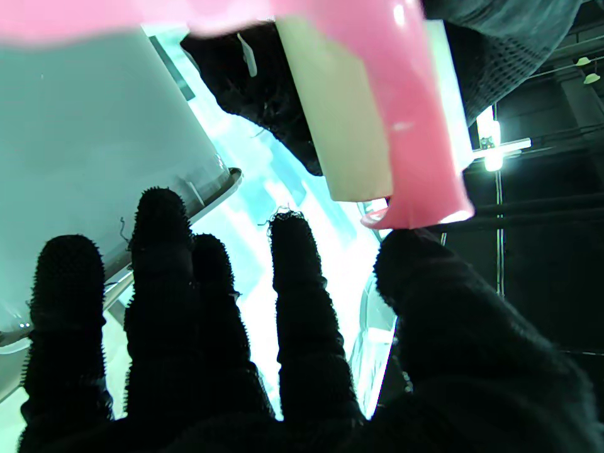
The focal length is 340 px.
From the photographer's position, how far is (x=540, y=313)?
2.653m

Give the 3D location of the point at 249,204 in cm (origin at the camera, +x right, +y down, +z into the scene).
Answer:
(-11.0, -4.5, 69.7)

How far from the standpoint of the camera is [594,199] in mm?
2993

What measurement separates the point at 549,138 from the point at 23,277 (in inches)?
168.39

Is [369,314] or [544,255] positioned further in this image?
[544,255]

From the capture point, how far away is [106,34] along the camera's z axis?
0.598 feet

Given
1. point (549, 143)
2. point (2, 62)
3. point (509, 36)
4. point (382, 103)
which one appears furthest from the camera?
point (549, 143)

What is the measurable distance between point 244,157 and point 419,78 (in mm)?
642

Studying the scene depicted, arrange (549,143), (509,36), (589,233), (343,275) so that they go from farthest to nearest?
(549,143) → (589,233) → (343,275) → (509,36)

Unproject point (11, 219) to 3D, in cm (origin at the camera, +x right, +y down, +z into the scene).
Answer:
(-14.6, -0.4, 15.4)

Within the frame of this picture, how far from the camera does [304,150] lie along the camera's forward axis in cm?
13.8

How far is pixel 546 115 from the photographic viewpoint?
3.751 m

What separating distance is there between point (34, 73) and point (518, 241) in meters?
3.462

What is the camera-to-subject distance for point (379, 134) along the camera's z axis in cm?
9.7

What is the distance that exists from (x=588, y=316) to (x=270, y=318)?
8.833ft

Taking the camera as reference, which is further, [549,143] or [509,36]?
[549,143]

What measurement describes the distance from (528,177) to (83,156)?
3888 millimetres

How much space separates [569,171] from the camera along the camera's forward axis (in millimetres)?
3298

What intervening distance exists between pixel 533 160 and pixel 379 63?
4.041 meters

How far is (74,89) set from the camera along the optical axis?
17.0cm

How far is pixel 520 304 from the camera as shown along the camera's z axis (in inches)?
107.83

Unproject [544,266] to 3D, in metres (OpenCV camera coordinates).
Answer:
(1.813, 0.305, 2.845)

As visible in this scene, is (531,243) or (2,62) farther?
(531,243)
